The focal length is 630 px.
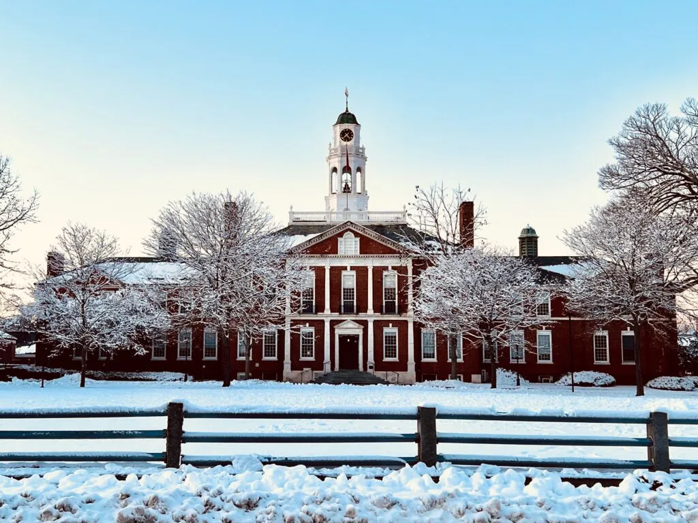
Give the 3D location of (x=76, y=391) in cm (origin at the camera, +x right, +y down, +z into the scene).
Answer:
(-1210, 580, 2786)

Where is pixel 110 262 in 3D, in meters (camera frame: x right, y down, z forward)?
(-15.70, 0.07, 41.19)

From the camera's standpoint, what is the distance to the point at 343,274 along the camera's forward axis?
44094 mm

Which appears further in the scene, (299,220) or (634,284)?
(299,220)

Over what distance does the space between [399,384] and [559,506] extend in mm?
31848

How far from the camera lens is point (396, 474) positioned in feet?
27.0

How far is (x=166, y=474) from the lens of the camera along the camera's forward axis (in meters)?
8.05

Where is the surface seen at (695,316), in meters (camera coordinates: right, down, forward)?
(16.87, 2.67, 30.52)

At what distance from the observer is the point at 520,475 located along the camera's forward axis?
8266 millimetres

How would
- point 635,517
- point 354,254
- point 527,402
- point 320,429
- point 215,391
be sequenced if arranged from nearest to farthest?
point 635,517
point 320,429
point 527,402
point 215,391
point 354,254

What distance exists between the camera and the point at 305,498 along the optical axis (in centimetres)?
738

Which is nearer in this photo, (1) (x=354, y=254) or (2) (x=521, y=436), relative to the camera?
(2) (x=521, y=436)

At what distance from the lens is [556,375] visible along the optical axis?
44.5m

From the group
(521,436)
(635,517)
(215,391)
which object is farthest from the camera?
(215,391)

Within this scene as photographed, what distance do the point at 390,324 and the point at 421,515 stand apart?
36.5 meters

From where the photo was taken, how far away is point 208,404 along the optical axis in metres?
20.8

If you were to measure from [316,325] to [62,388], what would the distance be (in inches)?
687

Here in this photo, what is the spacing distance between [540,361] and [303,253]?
18532mm

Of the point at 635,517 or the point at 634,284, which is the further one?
the point at 634,284

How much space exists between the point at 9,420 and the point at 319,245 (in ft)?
98.3

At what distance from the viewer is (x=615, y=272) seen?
29.8 m

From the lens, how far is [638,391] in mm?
29875

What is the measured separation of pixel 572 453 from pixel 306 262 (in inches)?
1329
